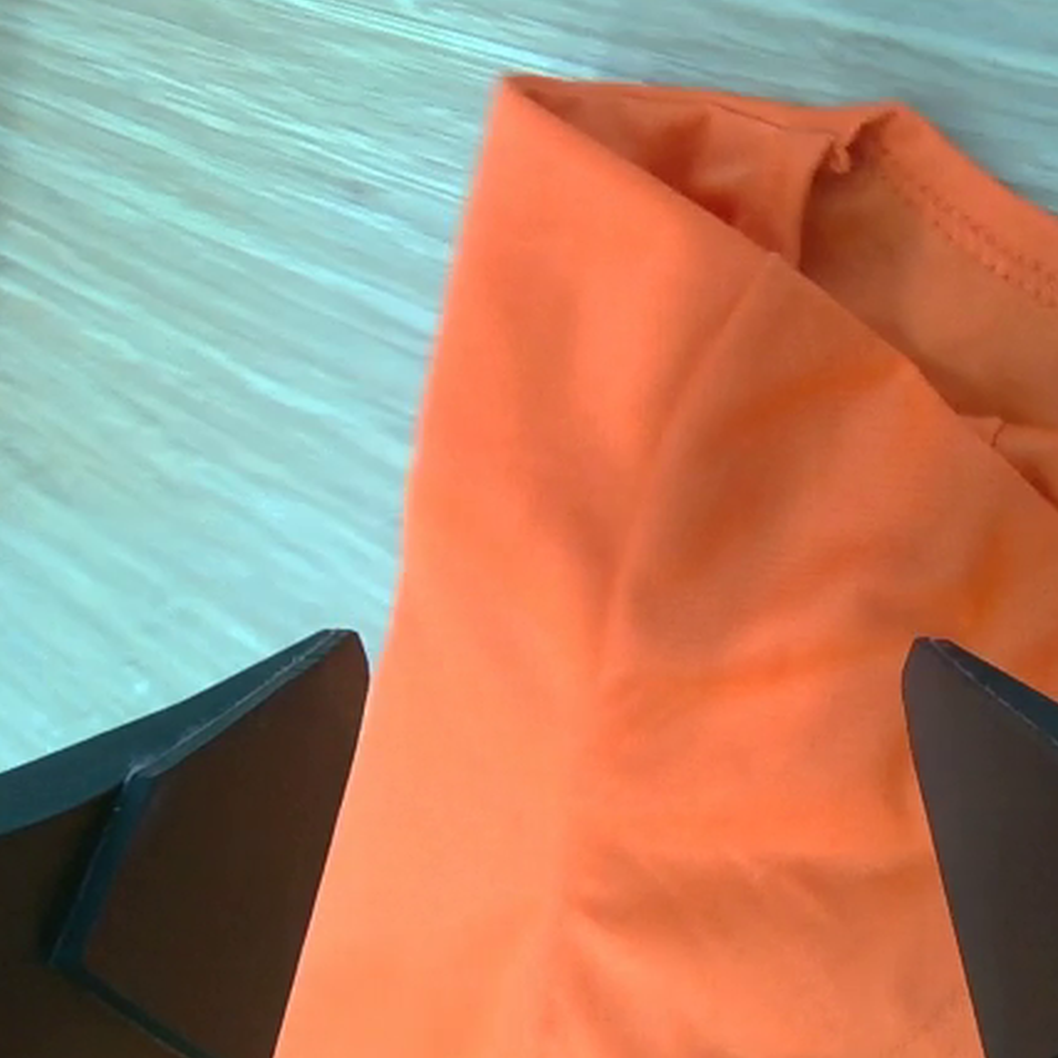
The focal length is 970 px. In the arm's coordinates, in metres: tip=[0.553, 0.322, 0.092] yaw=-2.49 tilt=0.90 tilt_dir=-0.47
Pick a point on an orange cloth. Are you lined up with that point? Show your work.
Orange cloth: at (786, 407)
Spot straight below the gripper: (733, 609)
Gap right in the picture ≈ 0.010 m
Gap up in the picture ≈ 0.038 m
Picture right, in the arm's axes = (cos(yaw), sin(yaw)) = (cos(-2.49), sin(-2.49)) = (-0.795, -0.606)
Picture up, in the arm's axes = (-sin(yaw), cos(yaw)) = (0.606, -0.795)
Move = gap right × picture right + gap up × picture up = 0.010 × (-0.795, -0.606) + 0.038 × (0.606, -0.795) = (0.015, -0.036) m
New position = tip + move = (0.553, 0.322) + (0.015, -0.036) = (0.568, 0.286) m
Distance to move = √(0.015² + (-0.036)²) = 0.039 m
Lined up (within 0.02 m)? 0.039 ≥ 0.02, so no
